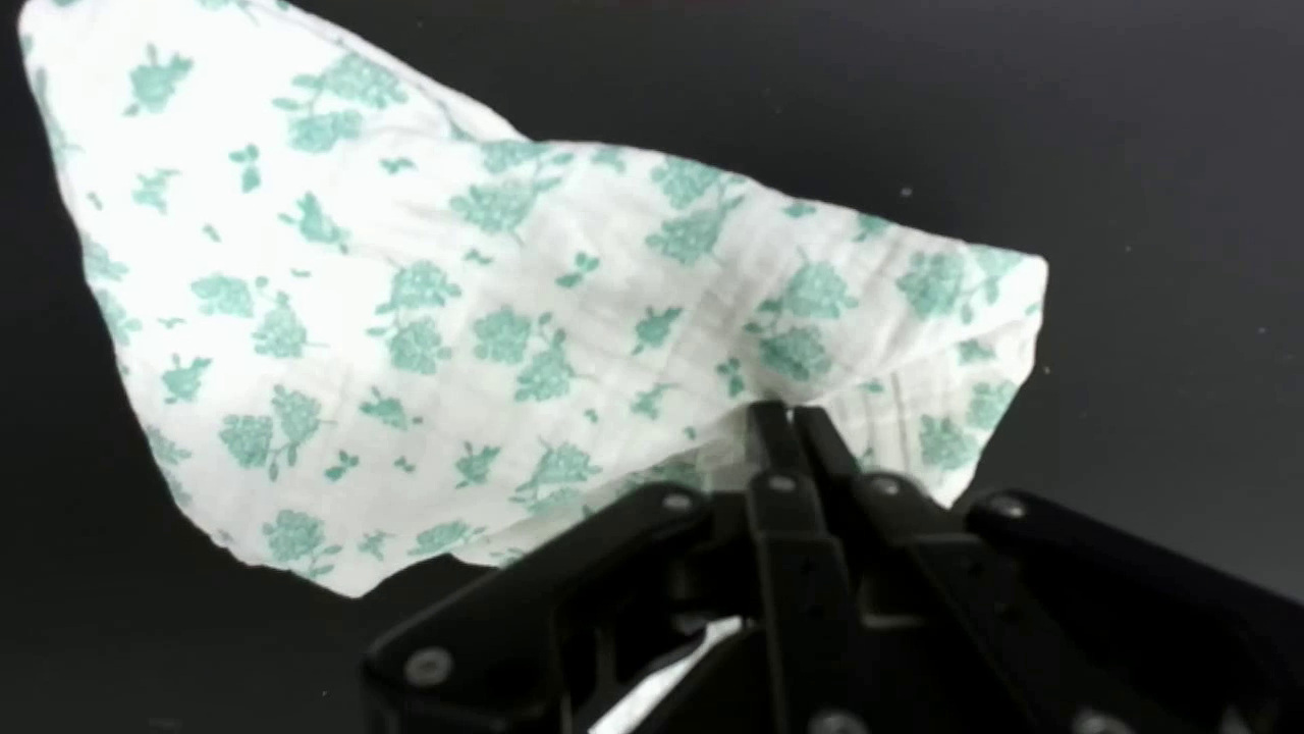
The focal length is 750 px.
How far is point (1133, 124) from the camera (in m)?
0.17
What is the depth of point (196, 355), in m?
0.17
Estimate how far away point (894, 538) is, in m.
0.11
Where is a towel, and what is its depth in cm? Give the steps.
Position in the image: (409, 305)
Edge pixels: (395, 573), (542, 142)
Span in the image = sqrt((542 - 395)**2 + (573 - 142)**2) = 455 px
Physical span ~ 10.9 cm
Depth = focal length * physical span / span in the image = 750 * 10.9 / 455 = 18.0 cm
